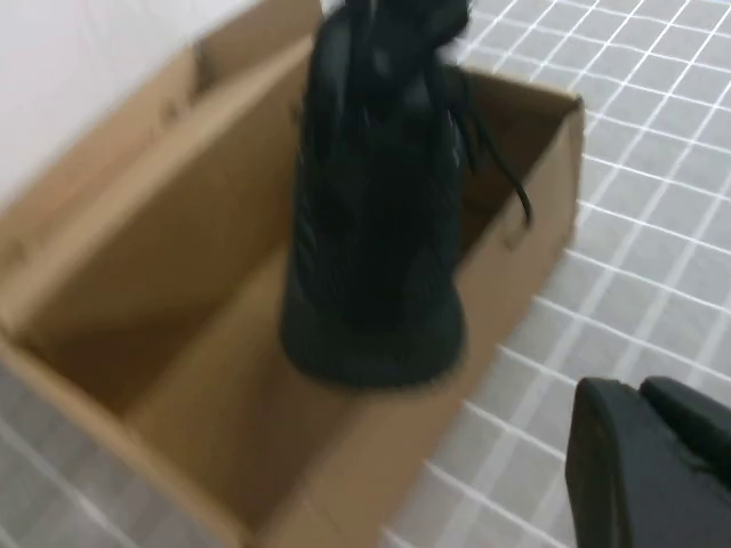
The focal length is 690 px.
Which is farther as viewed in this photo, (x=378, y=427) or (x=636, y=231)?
(x=636, y=231)

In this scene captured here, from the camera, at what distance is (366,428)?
358 mm

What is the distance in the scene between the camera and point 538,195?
41.9cm

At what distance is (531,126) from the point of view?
18.42 inches

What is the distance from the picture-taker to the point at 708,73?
1.980 ft

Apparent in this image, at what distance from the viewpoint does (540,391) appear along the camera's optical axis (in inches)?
17.99

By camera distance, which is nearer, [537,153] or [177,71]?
[537,153]

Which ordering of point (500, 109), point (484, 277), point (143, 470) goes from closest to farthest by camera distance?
1. point (143, 470)
2. point (484, 277)
3. point (500, 109)

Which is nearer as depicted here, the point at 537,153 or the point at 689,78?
the point at 537,153

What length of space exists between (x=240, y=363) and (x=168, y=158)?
0.158 m

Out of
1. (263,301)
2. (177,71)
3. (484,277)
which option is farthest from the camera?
(177,71)

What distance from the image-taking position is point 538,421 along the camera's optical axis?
44.5cm

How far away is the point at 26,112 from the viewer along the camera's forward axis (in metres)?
0.593

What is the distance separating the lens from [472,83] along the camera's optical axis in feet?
1.567

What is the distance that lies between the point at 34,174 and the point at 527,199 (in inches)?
17.50

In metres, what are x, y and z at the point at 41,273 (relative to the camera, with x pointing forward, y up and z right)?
(0.454, 0.010, -0.208)

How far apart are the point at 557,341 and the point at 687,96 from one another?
27.0 cm

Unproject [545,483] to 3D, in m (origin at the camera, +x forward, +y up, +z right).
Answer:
(0.421, -0.117, 0.111)

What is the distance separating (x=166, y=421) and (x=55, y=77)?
31.9cm

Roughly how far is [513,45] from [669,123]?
0.593ft

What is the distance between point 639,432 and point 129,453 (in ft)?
1.020

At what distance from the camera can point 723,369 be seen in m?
0.440

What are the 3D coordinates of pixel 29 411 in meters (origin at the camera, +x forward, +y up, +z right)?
(0.538, -0.094, -0.256)
